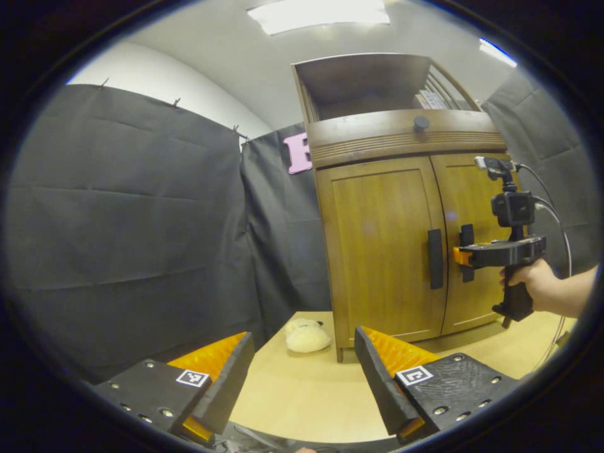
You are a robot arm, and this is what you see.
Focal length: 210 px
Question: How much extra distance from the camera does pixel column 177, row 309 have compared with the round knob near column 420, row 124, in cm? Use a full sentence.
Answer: Pixel column 177, row 309 is farther from the camera than the round knob near column 420, row 124 by 38.6 centimeters.

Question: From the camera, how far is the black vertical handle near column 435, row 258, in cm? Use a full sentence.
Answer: The black vertical handle near column 435, row 258 sits 27.4 centimeters from the camera.

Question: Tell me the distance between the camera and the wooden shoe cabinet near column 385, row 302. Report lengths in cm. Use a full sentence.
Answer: In this image, the depth of the wooden shoe cabinet near column 385, row 302 is roughly 30.9 centimeters.

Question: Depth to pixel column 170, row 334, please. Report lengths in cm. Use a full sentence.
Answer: In camera coordinates, pixel column 170, row 334 has a depth of 58.6 centimeters.

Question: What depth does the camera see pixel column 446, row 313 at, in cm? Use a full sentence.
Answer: As far as I can tell, pixel column 446, row 313 is 26.8 centimeters from the camera.

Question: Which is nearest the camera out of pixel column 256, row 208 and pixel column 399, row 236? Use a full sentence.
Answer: Comparing pixel column 256, row 208 and pixel column 399, row 236, the smaller distance from the camera belongs to pixel column 399, row 236.

